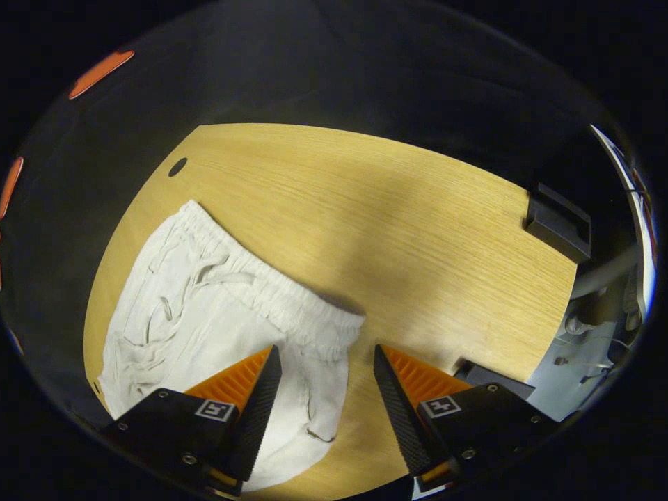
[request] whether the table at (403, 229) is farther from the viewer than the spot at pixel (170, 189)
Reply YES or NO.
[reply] NO
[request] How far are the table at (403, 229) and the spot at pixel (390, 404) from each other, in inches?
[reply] 6.0 in
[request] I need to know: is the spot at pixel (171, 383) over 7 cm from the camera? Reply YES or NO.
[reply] YES
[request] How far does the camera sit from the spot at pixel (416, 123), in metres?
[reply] 0.561 m
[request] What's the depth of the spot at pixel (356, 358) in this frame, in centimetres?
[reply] 15.4 cm
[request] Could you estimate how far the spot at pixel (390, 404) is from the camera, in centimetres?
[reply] 8.8 cm
